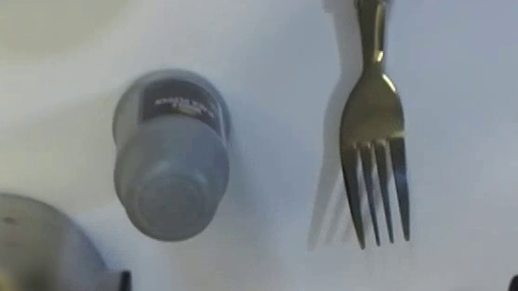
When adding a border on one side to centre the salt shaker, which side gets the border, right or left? Left.
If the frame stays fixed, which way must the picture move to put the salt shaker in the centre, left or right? Right.
